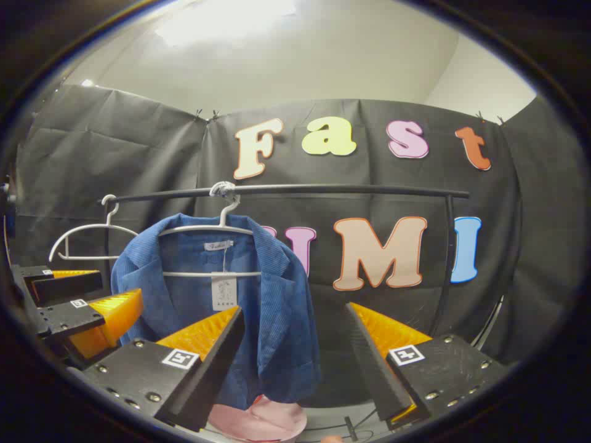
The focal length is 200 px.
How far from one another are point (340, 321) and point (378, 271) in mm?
274

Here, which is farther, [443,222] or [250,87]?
[250,87]

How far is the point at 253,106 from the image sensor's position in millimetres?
1013

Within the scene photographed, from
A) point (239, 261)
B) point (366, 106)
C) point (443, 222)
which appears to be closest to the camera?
point (239, 261)

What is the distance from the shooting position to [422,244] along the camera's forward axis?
0.64 meters

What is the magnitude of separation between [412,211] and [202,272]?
72.6 centimetres

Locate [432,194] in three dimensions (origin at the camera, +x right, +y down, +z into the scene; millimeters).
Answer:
(288, -66, 336)

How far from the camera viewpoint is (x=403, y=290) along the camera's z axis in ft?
2.15

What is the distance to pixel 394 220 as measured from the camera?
0.67m

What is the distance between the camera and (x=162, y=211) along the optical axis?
72.5 centimetres

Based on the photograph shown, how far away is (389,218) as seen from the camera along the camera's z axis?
0.68 metres

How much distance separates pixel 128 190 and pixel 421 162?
4.273 ft

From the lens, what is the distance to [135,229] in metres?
0.64

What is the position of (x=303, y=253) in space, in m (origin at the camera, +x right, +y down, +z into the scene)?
(0.030, 0.138, 0.744)

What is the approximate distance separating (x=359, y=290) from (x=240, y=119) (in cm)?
117.6

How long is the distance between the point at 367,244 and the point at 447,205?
1.278 ft

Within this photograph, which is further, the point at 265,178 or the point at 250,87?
the point at 250,87

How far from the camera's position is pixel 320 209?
75.3 cm

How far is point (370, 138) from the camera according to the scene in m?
0.76

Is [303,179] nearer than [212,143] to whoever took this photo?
Yes

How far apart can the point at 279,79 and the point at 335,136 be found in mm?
669

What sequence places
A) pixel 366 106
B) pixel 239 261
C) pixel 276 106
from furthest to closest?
pixel 276 106, pixel 366 106, pixel 239 261

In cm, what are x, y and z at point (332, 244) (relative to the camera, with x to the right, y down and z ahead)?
(13.8, 9.8, 72.2)
